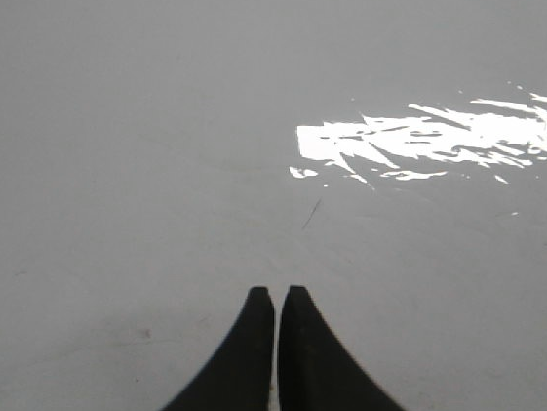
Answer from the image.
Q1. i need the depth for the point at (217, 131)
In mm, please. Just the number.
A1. 235

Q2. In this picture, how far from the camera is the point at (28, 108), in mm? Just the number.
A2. 240

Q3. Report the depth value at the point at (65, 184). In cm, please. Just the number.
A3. 22.6

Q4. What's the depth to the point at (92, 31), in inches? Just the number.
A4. 10.1

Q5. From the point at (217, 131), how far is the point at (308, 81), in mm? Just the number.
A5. 53

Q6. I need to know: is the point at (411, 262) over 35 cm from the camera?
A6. No.

